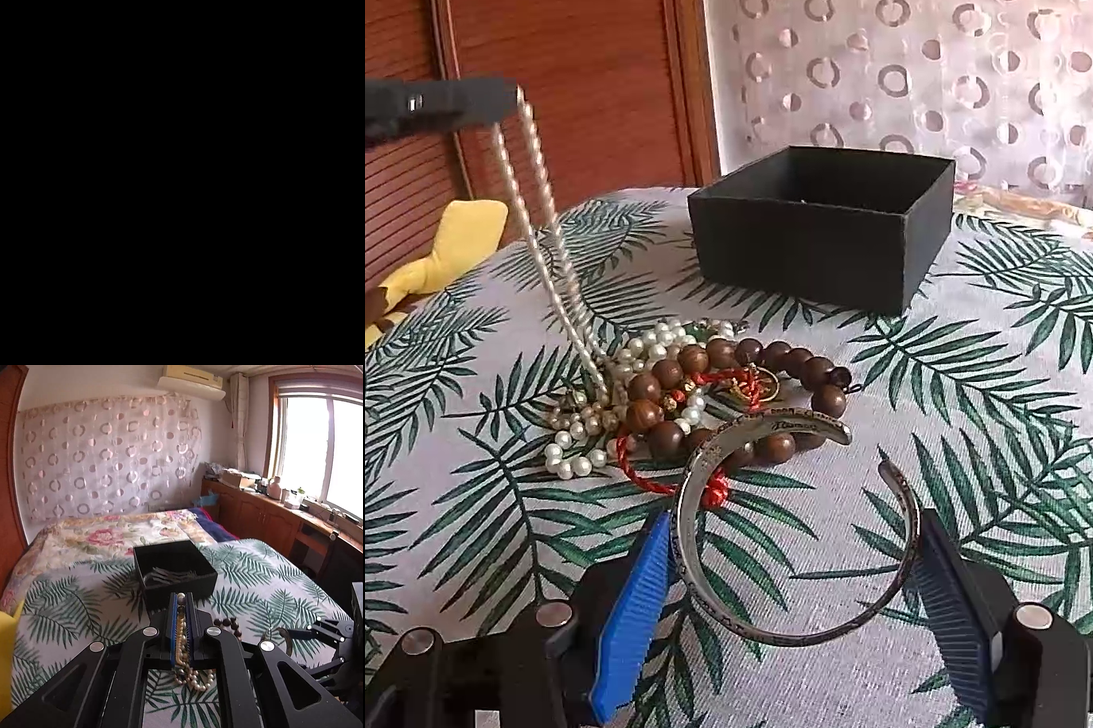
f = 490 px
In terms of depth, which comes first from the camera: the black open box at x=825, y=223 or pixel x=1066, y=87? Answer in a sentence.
Pretty sure it's the black open box at x=825, y=223.
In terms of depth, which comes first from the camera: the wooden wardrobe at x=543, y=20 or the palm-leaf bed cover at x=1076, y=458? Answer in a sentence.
Pretty sure it's the palm-leaf bed cover.
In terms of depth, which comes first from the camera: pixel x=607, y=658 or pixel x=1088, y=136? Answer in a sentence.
Pretty sure it's pixel x=607, y=658.
